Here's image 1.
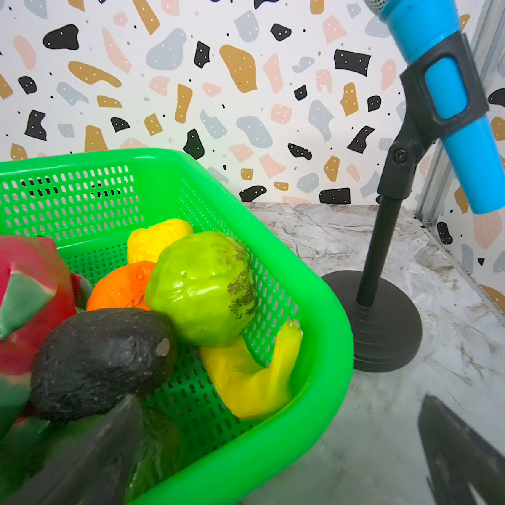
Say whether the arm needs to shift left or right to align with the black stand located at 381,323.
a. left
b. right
b
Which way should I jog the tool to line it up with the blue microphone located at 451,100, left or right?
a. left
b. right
b
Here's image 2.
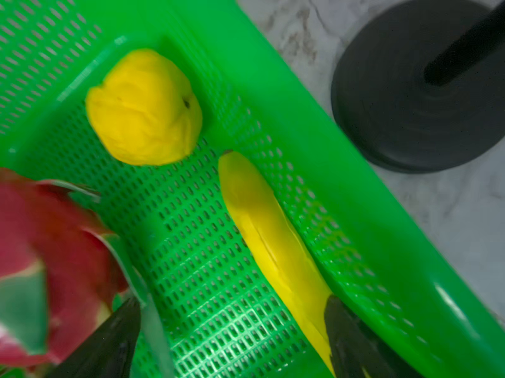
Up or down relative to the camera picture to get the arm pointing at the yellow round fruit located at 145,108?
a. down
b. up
b
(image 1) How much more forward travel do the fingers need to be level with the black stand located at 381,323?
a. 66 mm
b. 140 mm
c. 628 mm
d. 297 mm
b
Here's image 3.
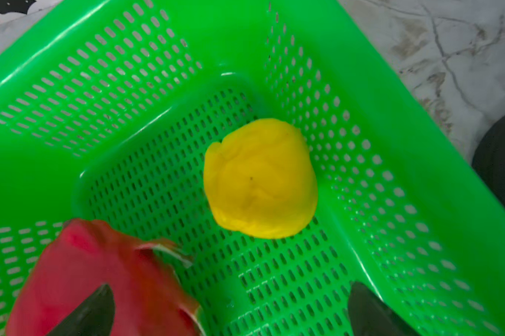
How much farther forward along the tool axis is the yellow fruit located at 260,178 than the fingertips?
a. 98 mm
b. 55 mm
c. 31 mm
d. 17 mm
b
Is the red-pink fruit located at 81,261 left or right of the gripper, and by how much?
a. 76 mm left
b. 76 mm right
a
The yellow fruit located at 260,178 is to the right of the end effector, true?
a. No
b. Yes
b
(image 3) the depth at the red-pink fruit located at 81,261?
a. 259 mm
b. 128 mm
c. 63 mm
b
